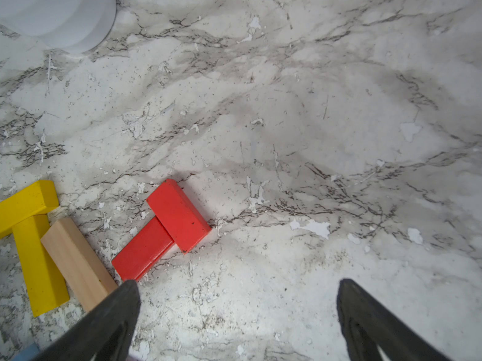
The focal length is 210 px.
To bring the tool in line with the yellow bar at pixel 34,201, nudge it left.
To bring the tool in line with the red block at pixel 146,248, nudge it left.
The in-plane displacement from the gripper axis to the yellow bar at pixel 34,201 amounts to 21.1 cm left and 3.1 cm down.
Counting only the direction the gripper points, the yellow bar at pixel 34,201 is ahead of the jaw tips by 11.8 cm.
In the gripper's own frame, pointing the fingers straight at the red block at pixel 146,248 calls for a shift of 8.1 cm left and 5.4 cm down.
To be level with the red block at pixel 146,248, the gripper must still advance 8.0 cm.
